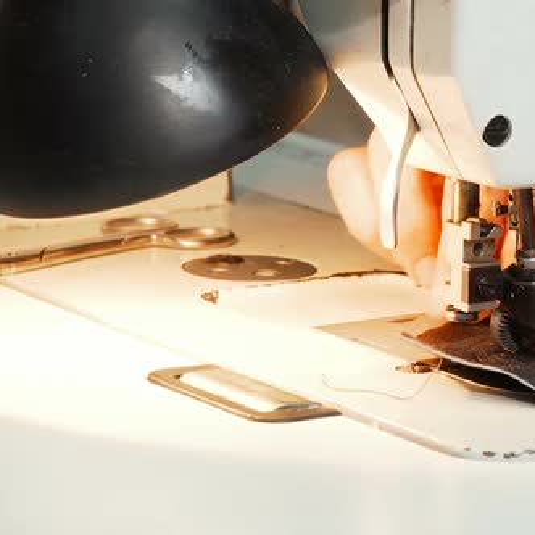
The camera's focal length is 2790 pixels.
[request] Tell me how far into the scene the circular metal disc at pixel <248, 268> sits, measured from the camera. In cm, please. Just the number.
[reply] 103.9
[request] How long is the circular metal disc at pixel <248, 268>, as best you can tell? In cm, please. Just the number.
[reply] 5.0
